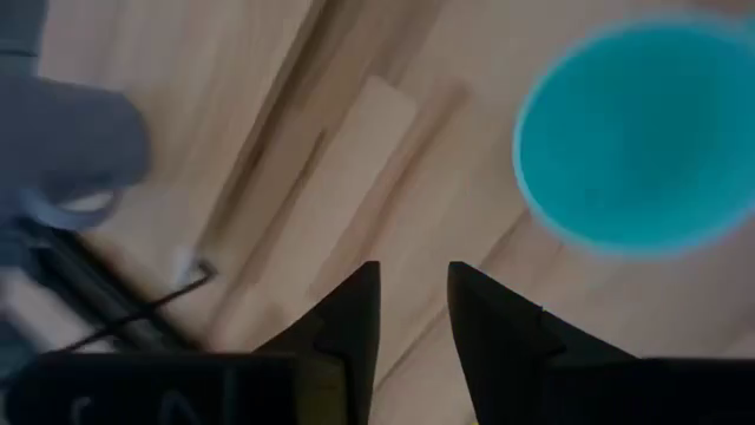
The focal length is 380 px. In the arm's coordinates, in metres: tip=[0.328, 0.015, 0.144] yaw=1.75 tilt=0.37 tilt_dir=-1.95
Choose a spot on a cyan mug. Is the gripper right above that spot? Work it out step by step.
Cyan mug: pixel (635, 130)
Going straight down, the gripper lands at: (469, 209)
Offset right in the picture ≈ 0.088 m
Offset up in the picture ≈ 0.050 m
Picture right, in the arm's axes = (cos(yaw), sin(yaw)) = (cos(1.75), sin(1.75)) = (-0.178, 0.984)
Picture up, in the arm's axes = (-sin(yaw), cos(yaw)) = (-0.984, -0.178)
Move = offset right × picture right + offset up × picture up = 0.088 × (-0.178, 0.984) + 0.050 × (-0.984, -0.178) = (-0.065, 0.078) m
Target = tip + move = (0.328, 0.015) + (-0.065, 0.078) = (0.263, 0.093) m
Length of the move = √((-0.065)² + 0.078²) = 0.102 m
Lined up (within 0.02 m)? 0.102 ≥ 0.02, so no
